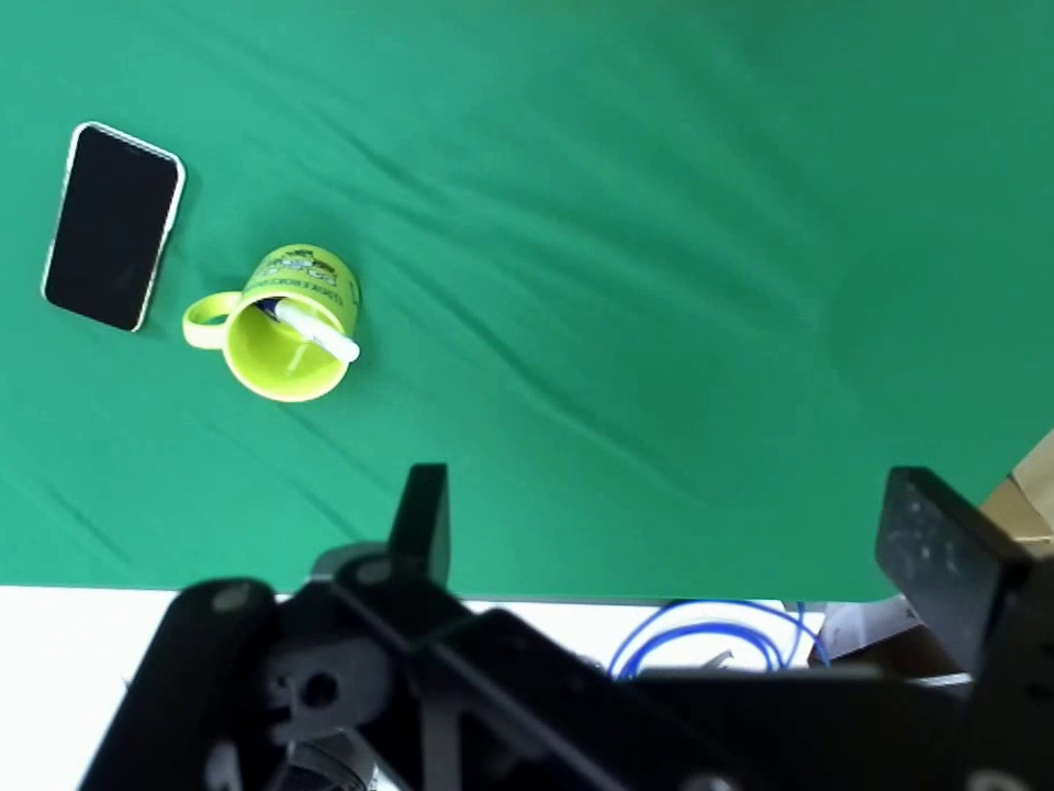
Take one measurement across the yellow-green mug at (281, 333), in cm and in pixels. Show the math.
Physical span ≈ 11.3 cm
Edges: (229, 368), (357, 283)
Span in the image = sqrt((357 - 229)^2 + (368 - 283)^2) = 154 px
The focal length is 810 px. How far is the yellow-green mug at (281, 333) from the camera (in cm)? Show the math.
Distance from the camera = focal length * physical span / span in the image = 810 * 11.3 / 154 = 59.4 cm
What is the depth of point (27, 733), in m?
0.896
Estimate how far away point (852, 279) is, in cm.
66.8
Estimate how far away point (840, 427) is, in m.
0.744
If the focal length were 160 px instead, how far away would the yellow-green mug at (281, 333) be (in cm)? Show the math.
Distance from the camera = focal length * physical span / span in the image = 160 * 11.3 / 154 = 11.7 cm
